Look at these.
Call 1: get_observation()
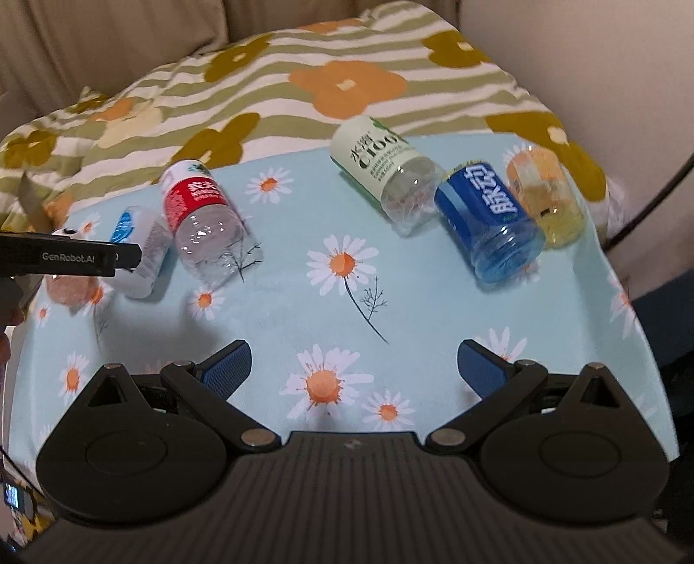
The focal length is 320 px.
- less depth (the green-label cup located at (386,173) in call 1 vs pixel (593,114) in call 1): green-label cup located at (386,173) in call 1
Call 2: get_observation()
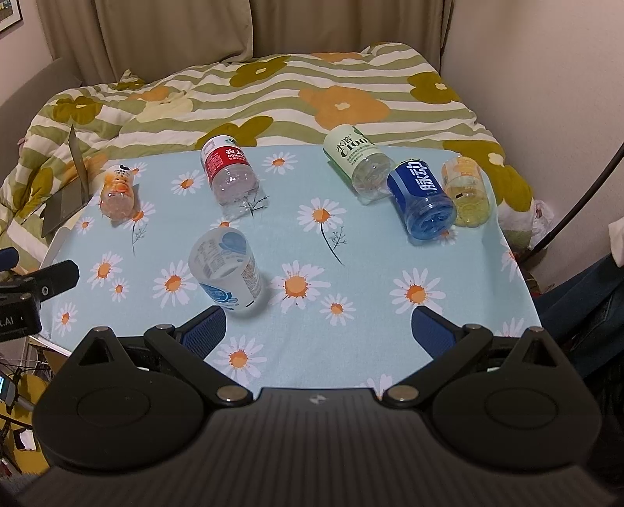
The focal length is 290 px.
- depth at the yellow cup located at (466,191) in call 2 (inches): 12.5
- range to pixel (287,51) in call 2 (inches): 50.5
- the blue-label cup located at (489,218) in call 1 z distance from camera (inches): 8.6
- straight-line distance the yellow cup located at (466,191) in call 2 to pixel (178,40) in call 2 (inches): 60.4
